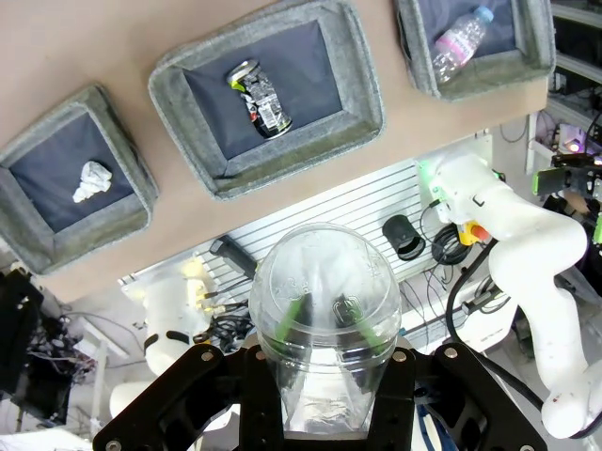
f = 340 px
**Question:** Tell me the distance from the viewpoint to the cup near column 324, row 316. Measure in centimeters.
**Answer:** 10 centimeters.

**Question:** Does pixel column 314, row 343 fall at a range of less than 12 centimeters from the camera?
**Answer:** Yes.

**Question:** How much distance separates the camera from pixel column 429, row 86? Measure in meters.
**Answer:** 0.47 meters.

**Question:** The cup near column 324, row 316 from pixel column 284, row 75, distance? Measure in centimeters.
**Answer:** 45 centimeters.

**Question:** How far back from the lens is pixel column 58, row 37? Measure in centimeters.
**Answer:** 34 centimeters.

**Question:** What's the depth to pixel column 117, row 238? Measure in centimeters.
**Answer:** 48 centimeters.

